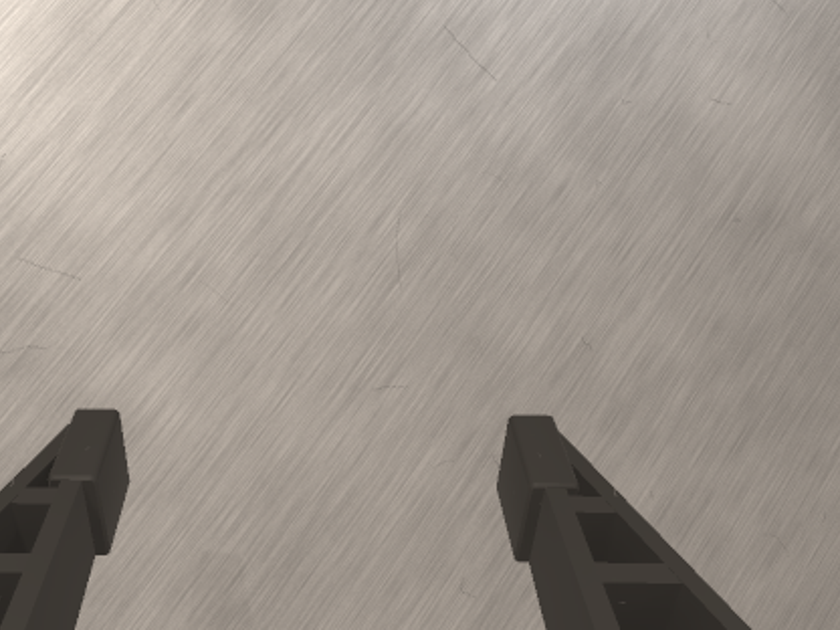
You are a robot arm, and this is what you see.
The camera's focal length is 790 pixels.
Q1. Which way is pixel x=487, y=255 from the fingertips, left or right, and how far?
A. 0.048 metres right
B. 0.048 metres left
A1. A.

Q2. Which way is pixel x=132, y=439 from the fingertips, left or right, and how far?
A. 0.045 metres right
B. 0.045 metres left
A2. B.

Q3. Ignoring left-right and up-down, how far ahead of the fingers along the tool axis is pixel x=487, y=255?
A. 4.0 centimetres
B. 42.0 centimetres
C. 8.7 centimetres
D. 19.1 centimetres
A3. C.

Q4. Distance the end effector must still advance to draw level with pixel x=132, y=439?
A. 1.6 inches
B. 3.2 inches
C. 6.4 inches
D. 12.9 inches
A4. A.

